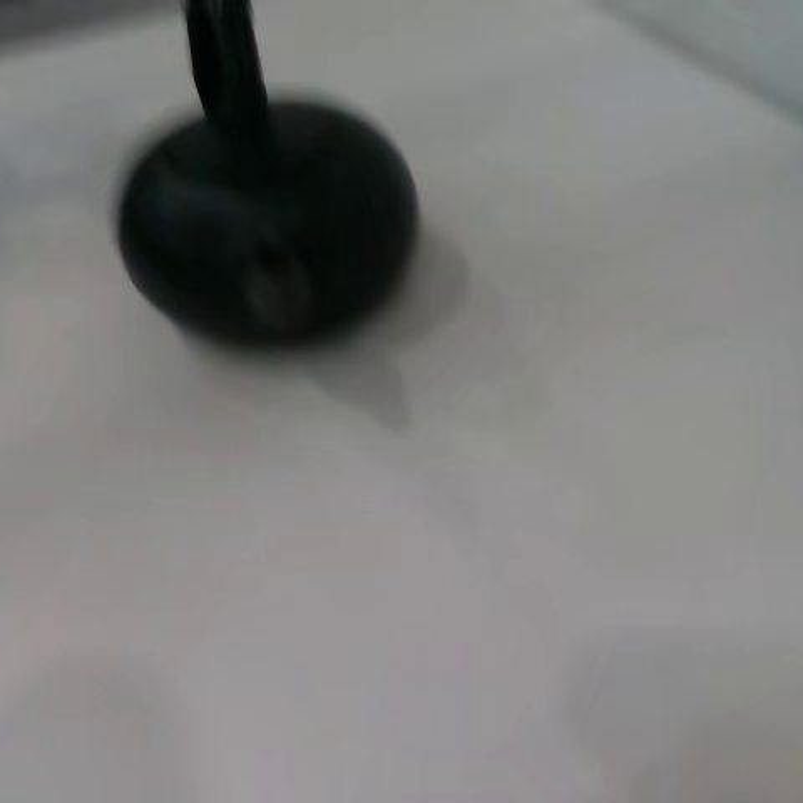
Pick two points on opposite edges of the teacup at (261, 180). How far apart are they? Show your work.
Real span ≈ 11.3 cm
Endpoints: (155, 144), (416, 233)
Span in pixels = sqrt((416 - 155)^2 + (233 - 144)^2) = 276 px
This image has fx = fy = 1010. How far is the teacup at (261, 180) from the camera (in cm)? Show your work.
Depth = focal length * real span / span in pixels = 1010 * 11.3 / 276 = 41.4 cm
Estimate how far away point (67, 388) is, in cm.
45.1
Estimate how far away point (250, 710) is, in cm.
32.2
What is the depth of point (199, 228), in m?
0.401
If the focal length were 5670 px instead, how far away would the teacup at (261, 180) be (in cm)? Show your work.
Depth = focal length * real span / span in pixels = 5670 * 11.3 / 276 = 232.1 cm
